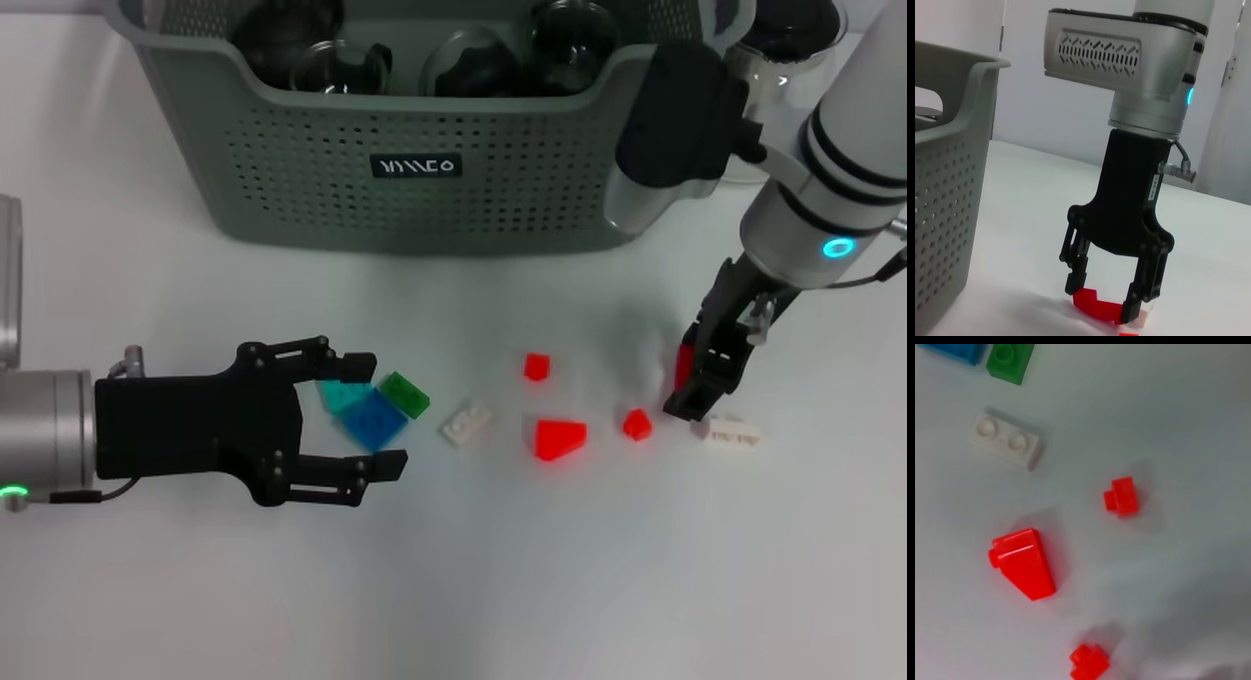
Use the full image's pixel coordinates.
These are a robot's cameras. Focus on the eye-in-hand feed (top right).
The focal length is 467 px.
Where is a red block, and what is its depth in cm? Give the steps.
Location: (1095, 306)
Edges: (1074, 294), (1119, 318)
Apparent size = sqrt((1119 - 1074)^2 + (318 - 294)^2) = 51 px
True size ≈ 4.4 cm
Depth = focal length * true size / apparent size = 467 * 4.4 / 51 = 40.3 cm
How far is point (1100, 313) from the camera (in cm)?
39.6
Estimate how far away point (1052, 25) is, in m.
0.31
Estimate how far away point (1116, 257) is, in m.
0.51
